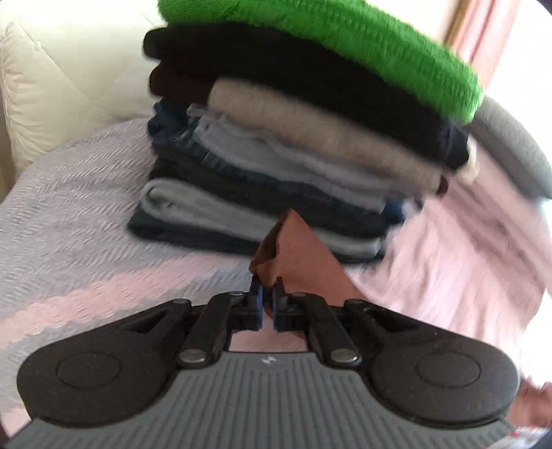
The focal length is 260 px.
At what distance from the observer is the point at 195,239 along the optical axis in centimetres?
25.4

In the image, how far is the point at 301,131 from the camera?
6.64 inches

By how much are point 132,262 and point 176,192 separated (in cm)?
8.1

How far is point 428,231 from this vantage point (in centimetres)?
36.4

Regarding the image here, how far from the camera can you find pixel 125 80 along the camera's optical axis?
0.993 ft

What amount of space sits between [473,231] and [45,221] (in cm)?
70.0

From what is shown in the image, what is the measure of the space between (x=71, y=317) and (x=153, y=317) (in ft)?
0.554

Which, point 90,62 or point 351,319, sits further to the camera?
point 90,62

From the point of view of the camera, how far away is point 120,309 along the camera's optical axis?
0.626ft

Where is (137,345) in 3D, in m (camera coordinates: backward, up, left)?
(-0.061, -0.035, 0.037)

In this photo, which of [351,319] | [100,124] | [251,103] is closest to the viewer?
[351,319]

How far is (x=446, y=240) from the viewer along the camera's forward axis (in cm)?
35.6

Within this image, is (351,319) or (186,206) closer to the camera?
(351,319)

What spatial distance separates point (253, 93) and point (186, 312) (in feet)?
0.464

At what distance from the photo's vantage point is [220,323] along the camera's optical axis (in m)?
0.079

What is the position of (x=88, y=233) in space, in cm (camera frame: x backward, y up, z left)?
(-23.1, -1.2, 19.3)

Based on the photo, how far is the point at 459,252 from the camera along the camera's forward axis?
34.6cm

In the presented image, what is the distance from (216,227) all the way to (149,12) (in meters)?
0.347

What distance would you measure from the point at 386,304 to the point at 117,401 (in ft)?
0.968

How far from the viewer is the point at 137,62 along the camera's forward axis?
29.6 centimetres

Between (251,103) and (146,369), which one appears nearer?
(146,369)

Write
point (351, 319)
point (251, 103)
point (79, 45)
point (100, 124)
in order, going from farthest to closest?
point (100, 124) → point (79, 45) → point (251, 103) → point (351, 319)

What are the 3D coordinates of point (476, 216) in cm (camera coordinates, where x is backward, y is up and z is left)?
(-42.2, 1.4, -43.7)
